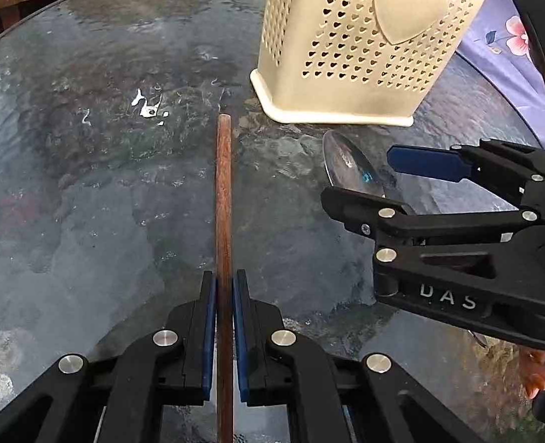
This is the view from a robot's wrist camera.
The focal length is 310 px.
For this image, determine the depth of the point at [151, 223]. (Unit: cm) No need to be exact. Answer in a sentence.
From the lens, the point at [151, 223] is about 14 centimetres away.
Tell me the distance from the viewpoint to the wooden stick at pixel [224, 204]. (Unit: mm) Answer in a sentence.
From where the picture was taken, the wooden stick at pixel [224, 204] is about 143 millimetres away.
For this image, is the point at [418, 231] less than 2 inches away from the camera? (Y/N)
N
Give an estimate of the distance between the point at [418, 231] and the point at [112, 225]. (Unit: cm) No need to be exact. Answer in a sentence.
The 3D distance between the point at [418, 231] and the point at [112, 225] comes to 13 centimetres.
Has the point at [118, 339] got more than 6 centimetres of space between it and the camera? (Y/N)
Y
